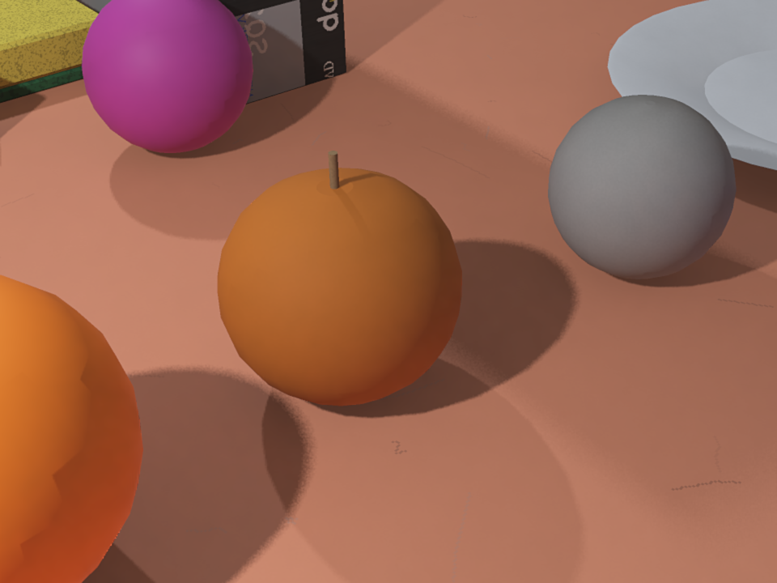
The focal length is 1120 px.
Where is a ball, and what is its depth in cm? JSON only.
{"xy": [167, 71], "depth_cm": 41.4}
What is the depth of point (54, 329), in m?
0.240
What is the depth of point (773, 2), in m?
0.547
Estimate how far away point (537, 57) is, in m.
0.532
